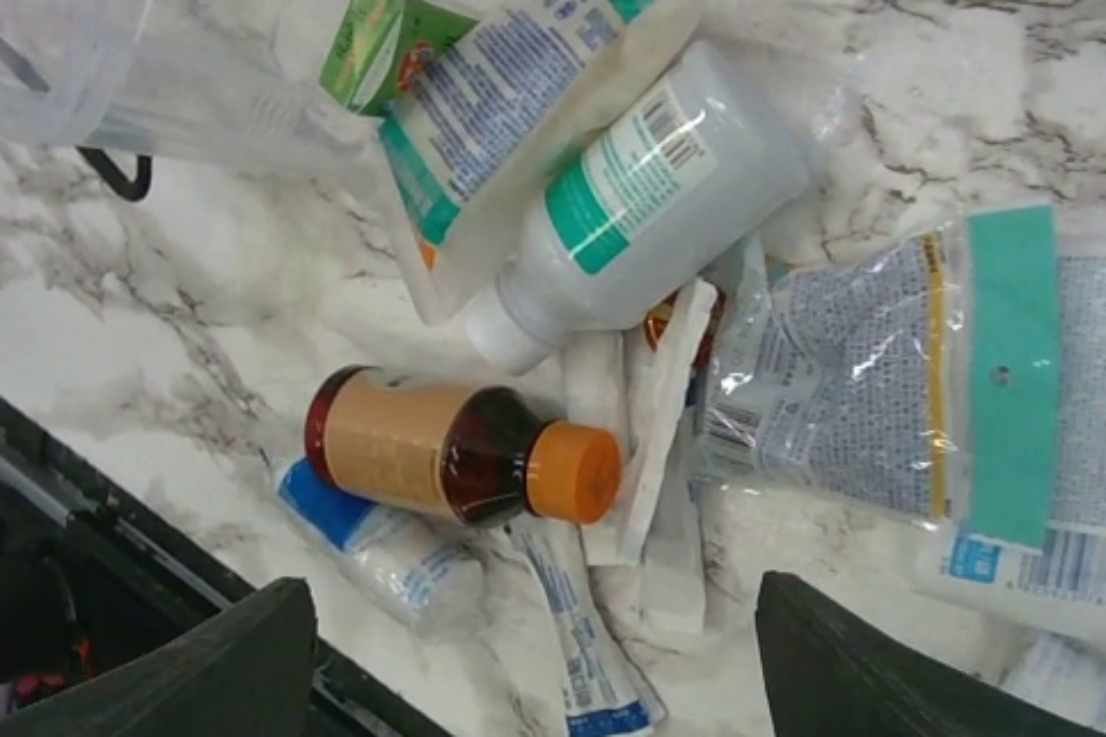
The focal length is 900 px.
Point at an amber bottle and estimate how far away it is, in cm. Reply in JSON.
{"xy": [463, 452], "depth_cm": 26.4}
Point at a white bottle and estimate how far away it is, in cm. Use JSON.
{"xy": [704, 159], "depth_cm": 21.4}
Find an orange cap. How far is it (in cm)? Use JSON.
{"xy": [575, 468], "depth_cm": 25.4}
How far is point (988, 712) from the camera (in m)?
0.086
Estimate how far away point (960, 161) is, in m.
0.225
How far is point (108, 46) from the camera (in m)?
0.207
